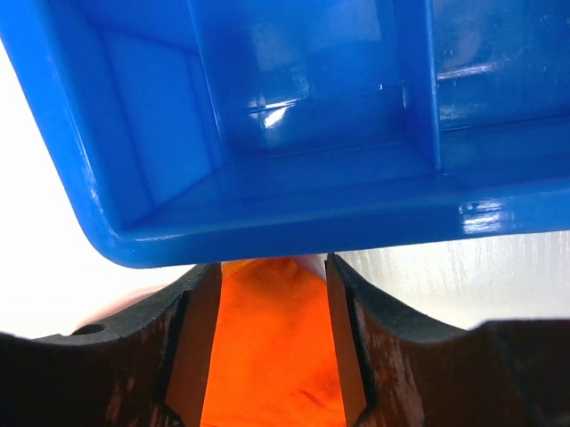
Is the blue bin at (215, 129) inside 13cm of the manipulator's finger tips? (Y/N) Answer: Y
